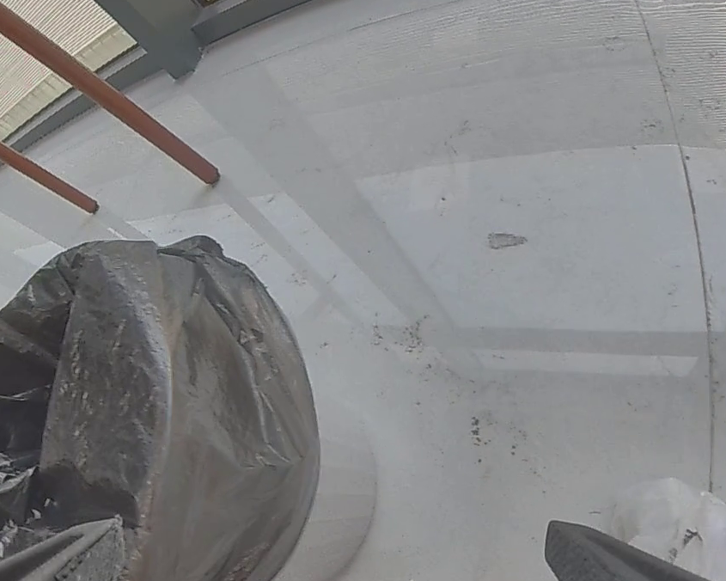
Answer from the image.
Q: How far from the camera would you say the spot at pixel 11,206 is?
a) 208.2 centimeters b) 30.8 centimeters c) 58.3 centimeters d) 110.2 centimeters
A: d
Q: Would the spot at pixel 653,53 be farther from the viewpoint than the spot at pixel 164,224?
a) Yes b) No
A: b
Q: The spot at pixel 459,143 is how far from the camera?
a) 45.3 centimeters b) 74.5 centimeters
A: a
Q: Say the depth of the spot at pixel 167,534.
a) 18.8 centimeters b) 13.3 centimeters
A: b
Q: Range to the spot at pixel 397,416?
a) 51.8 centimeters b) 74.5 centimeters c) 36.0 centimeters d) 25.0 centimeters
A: c
